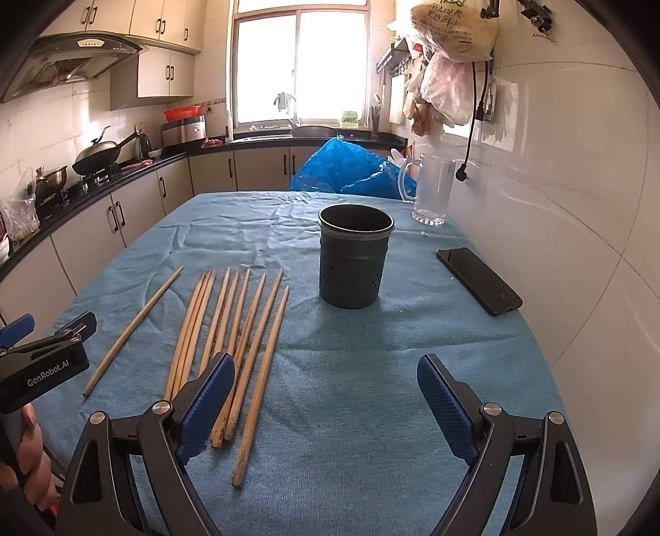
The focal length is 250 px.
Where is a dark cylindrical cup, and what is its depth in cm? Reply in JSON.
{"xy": [356, 233], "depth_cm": 23.3}
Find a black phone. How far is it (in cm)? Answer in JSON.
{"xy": [496, 296], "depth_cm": 30.5}
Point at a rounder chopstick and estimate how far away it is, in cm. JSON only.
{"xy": [255, 404], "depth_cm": 18.5}
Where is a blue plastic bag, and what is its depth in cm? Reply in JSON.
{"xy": [342, 166], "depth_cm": 83.4}
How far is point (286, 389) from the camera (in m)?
0.205
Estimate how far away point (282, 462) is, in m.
0.152
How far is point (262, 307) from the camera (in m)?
0.288
